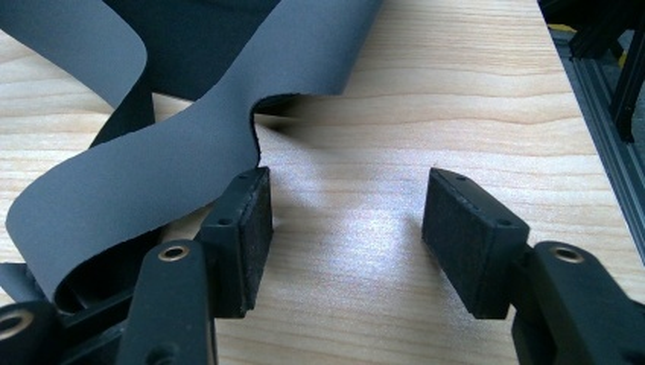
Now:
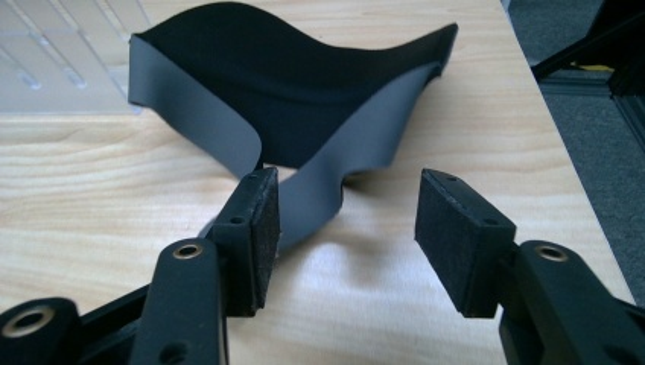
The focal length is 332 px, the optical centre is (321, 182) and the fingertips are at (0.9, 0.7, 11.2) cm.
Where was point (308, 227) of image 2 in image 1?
[213, 189]
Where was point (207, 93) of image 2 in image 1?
out of view
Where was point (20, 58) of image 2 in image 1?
out of view
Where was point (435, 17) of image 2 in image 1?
out of view
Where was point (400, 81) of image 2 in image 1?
out of view
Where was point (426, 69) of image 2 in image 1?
out of view
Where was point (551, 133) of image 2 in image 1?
[558, 74]
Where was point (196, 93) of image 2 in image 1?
out of view
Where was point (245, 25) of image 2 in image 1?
out of view
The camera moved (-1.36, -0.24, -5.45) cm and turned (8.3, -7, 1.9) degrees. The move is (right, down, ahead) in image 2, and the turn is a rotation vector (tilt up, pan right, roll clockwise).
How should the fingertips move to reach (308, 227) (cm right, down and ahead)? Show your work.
Same point in image 1: (213, 189)
Lens distortion: small
Without the rotation = (213, 189) rotated by (-8.3, 7, -1.9) degrees = (256, 240)
Disparity in x = 256 − 308 = -52 px
Pixels from centre = 256 − 321 = -65 px
Depth = (focal length × move right − pixels from centre × move ahead) ÷ disparity = (332 × (-1.36) − (-65) × (-5.45)) ÷ (-52) = (-451.52 − 354.25) ÷ (-52) = -805.77 ÷ (-52) = 15.5 cm
Right of the camera = (x − centre x) × depth ÷ focal length = (308 − 321) × 15.5 ÷ 332 = -0.6 cm
Down from the camera = (y − centre y) × depth ÷ focal length = (227 − 182) × 15.5 ÷ 332 = 2.1 cm
From the fingertips = (right, down, depth) − fingertips = (-0.6, 2.1, 15.5) − (0.9, 0.7, 11.2) = (-1.5, 1.4, 4.3) cm
Between the fingers? no
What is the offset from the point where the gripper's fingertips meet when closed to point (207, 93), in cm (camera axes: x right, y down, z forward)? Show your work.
Same point in image 1: out of view, so can't triangulate
Depth ≈ 19.1 cm
Right of the camera = (x − centre x) × depth ÷ focal length = (207 − 321) × 19.1 ÷ 332 = -6.6 cm
Down from the camera = (y − centre y) × depth ÷ focal length = (93 − 182) × 19.1 ÷ 332 = -5.1 cm
From the fingertips = (right, down, depth) − fingertips = (-6.6, -5.1, 19.1) − (0.9, 0.7, 11.2) = (-7.5, -5.8, 7.9) cm
Between the fingers? no
